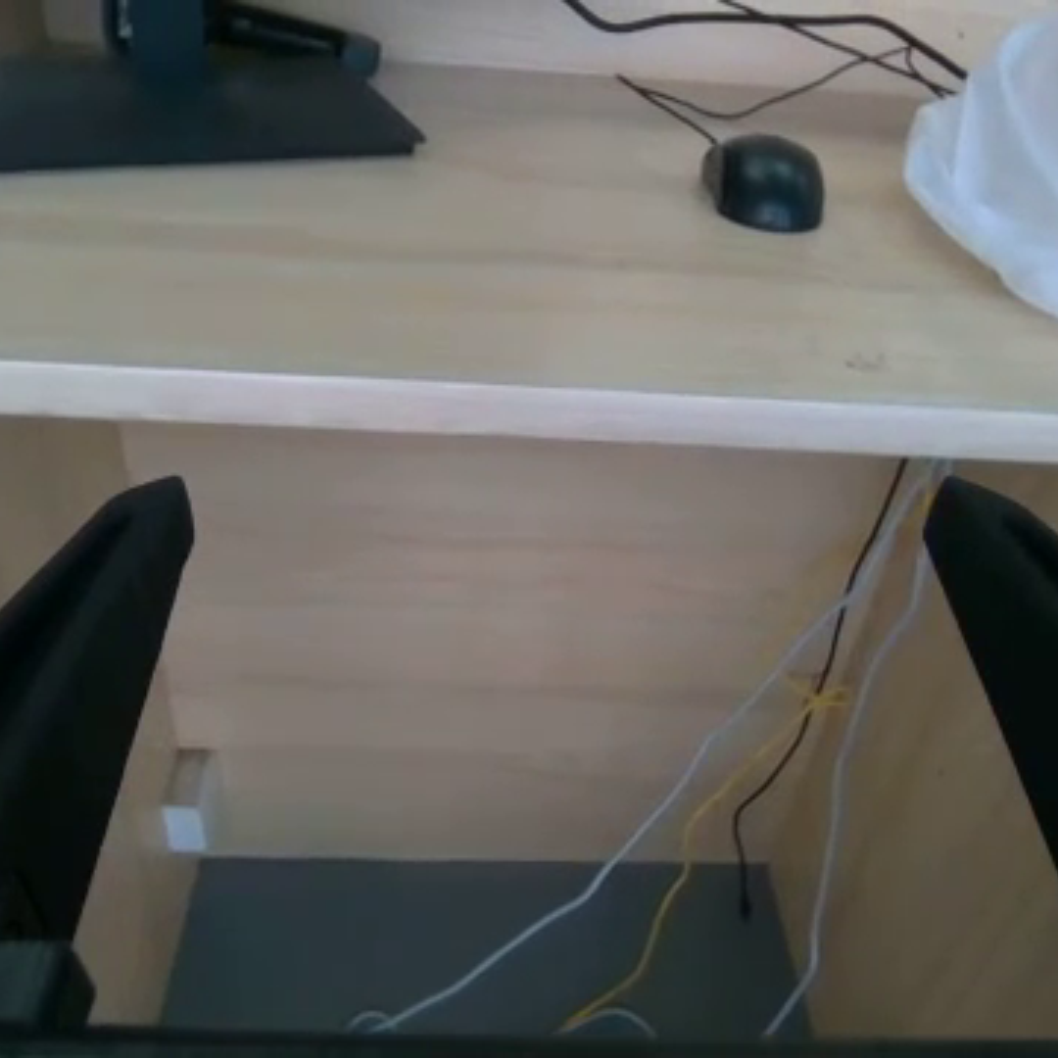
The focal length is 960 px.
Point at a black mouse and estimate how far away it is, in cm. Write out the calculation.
Pixel: (762, 171)
Opposite edges: (706, 183), (821, 183)
Apparent size = 821 - 706 = 115 px
Actual size: about 5.4 cm
Depth = focal length * actual size / apparent size = 960 * 5.4 / 115 = 45.1 cm
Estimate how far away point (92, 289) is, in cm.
34.2
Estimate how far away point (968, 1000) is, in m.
0.830
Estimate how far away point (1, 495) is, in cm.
63.0
